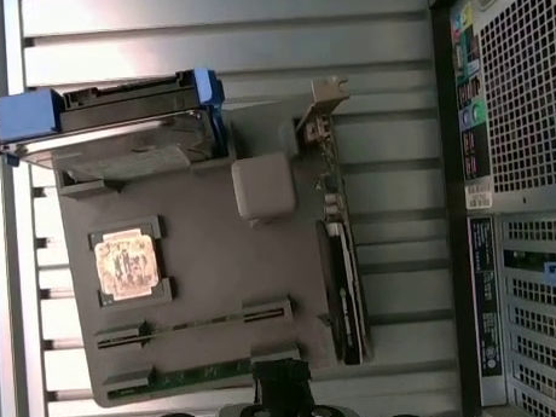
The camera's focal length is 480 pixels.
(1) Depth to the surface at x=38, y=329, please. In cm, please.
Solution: 35.6 centimeters.
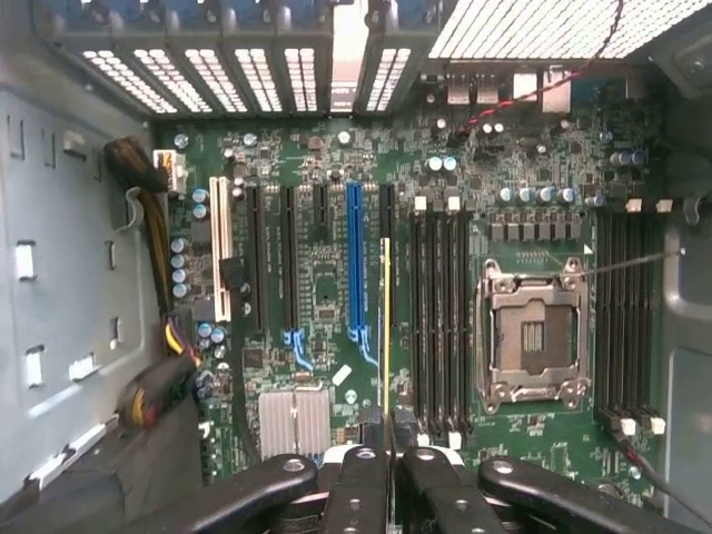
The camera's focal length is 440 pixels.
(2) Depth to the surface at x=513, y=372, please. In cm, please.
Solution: 28.5 centimeters.
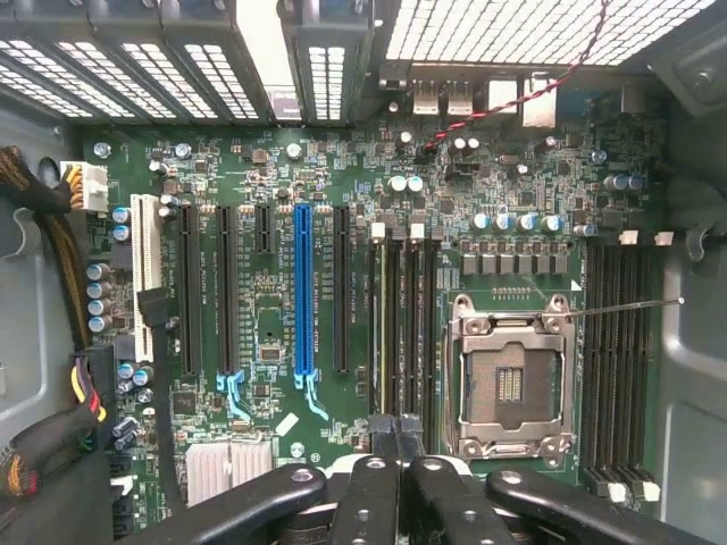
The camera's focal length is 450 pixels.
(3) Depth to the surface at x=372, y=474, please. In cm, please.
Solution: 10.6 centimeters.
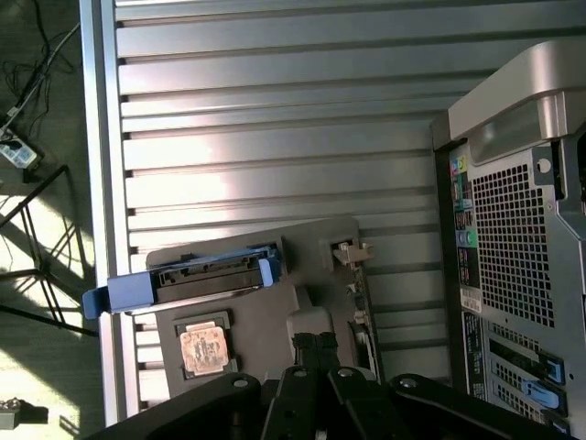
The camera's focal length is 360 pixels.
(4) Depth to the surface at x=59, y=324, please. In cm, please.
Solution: 104.6 centimeters.
